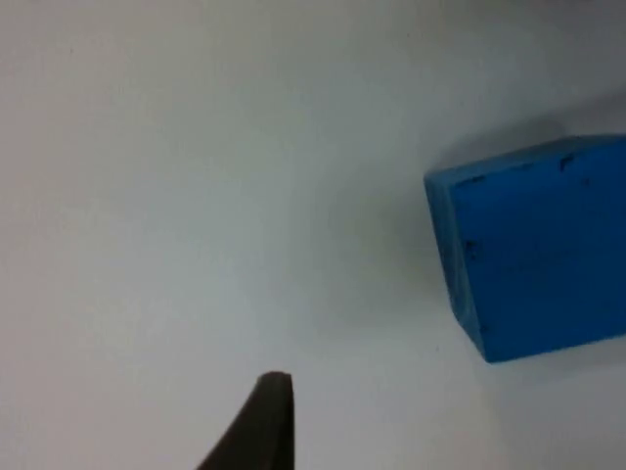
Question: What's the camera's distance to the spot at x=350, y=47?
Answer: 191 mm

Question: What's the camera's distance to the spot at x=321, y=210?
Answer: 198 mm

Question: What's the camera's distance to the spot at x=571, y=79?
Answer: 190 mm

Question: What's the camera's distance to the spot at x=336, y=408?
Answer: 207 mm

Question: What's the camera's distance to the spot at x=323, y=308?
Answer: 203 mm

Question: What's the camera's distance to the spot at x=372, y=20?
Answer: 190 mm

